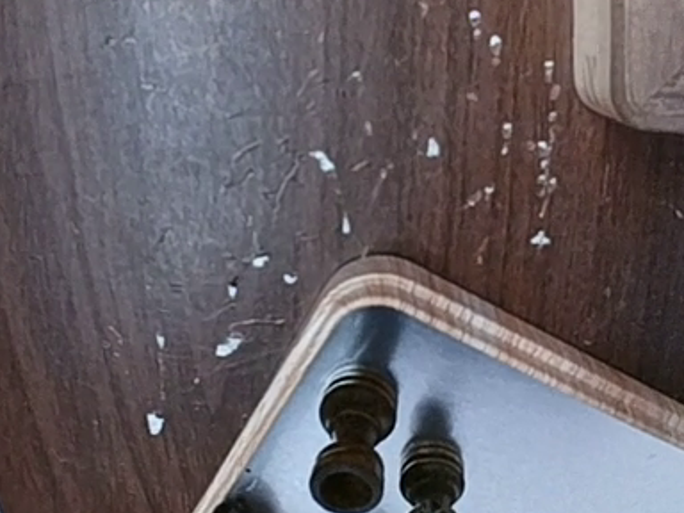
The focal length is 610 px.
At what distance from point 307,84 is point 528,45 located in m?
0.043

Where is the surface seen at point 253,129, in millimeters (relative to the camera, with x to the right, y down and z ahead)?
(-17, -25, 115)

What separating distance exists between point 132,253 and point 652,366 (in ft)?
0.395

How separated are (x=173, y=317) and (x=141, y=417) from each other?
0.032 m

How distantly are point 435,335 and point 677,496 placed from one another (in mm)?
86

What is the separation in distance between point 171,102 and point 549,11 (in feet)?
0.249

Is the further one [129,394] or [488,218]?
[129,394]

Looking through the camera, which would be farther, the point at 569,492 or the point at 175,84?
the point at 569,492

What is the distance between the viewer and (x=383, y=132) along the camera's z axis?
0.113 m

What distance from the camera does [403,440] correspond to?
0.446 feet

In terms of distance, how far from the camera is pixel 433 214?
118 mm

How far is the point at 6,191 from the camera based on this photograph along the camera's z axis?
0.126m

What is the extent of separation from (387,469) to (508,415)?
0.031 meters

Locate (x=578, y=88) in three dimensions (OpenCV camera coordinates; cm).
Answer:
(4.5, -3.1, 10.4)

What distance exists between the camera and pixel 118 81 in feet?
0.374

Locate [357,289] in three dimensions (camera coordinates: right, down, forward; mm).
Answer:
(3, 6, 113)

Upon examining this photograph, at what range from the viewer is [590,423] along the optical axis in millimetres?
131

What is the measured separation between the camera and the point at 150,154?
11.9 centimetres

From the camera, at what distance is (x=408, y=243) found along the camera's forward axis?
0.121 meters

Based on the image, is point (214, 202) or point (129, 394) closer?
point (214, 202)

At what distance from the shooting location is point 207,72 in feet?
0.368
